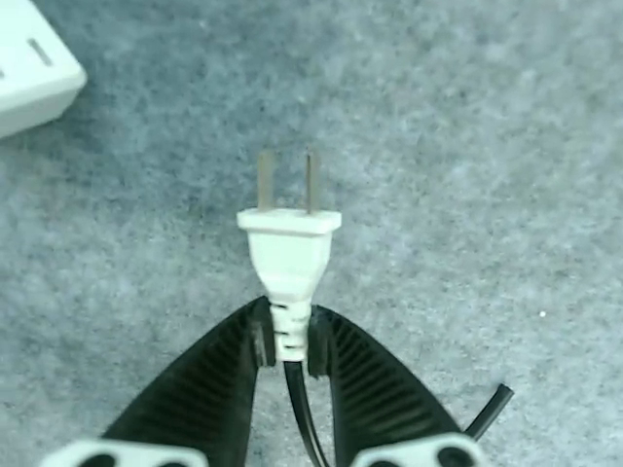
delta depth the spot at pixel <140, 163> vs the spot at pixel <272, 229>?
approximately 0.024 m
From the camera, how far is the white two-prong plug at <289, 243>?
approximately 0.106 m
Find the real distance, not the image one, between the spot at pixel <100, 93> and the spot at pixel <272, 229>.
approximately 0.064 m
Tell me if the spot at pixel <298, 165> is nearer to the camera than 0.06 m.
nope
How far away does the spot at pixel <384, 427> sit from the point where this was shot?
approximately 0.082 m
